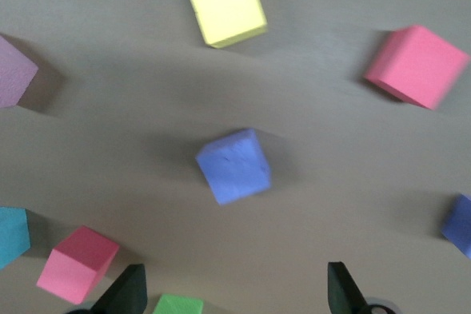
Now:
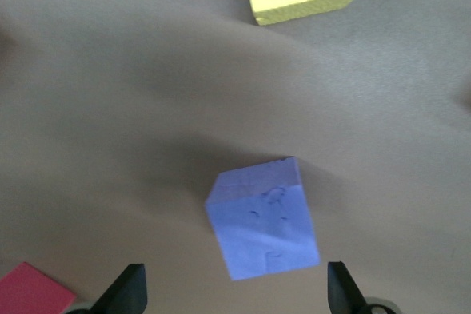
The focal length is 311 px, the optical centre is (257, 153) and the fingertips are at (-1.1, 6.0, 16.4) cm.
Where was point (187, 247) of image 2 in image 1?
[191, 199]
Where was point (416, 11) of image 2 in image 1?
[310, 27]
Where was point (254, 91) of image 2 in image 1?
[220, 89]
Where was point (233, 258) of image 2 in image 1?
[217, 190]
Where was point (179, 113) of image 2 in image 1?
[175, 109]
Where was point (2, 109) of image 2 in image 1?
[62, 121]
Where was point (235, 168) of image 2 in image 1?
[215, 140]
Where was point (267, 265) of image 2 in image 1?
[239, 192]
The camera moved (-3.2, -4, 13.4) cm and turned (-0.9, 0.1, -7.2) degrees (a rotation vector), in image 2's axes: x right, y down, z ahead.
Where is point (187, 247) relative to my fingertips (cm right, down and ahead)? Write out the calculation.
In image 1: (191, 199)
Lens distortion: small
Corrected for the turn = (191, 199) rotated by (0.9, -0.1, 7.2) degrees = (186, 185)
Parallax in y = 185 − 247 = -62 px
Pixels from centre = 185 − 153 = 32 px
Depth = (focal length × move down − pixels from centre × move ahead) ÷ parallax = (311 × (-4) − 32 × 13.4) ÷ (-62) = (-1244 − 428.8) ÷ (-62) = -1672.8 ÷ (-62) = 27.0 cm
Right of the camera = (x − centre x) × depth ÷ focal length = (187 − 257) × 27.0 ÷ 311 = -6.1 cm
Down from the camera = (y − centre y) × depth ÷ focal length = (247 − 153) × 27.0 ÷ 311 = 8.2 cm
From the fingertips = (right, down, depth) − fingertips = (-6.1, 8.2, 27.0) − (-1.1, 6.0, 16.4) = (-5.0, 2.2, 10.6) cm
Between the fingers? no
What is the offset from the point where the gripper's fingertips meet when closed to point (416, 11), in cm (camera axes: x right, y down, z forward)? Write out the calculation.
In image 1: (310, 27)
Lens distortion: small
Corrected for the turn = (310, 27) rotated by (0.9, -0.1, 7.2) degrees = (326, 29)
Parallax in x = 326 − 416 = -90 px
Pixels from centre = 326 − 257 = 69 px
Depth = (focal length × move right − pixels from centre × move ahead) ÷ parallax = (311 × (-3.2) − 69 × 13.4) ÷ (-90) = (-995.2 − 924.6) ÷ (-90) = -1919.8 ÷ (-90) = 21.3 cm
Right of the camera ≈ 11.0 cm
Down from the camera ≈ -9.9 cm
From the fingertips = (right, down, depth) − fingertips = (11.0, -9.9, 21.3) − (-1.1, 6.0, 16.4) = (12.1, -15.9, 4.9) cm
Between the fingers? no
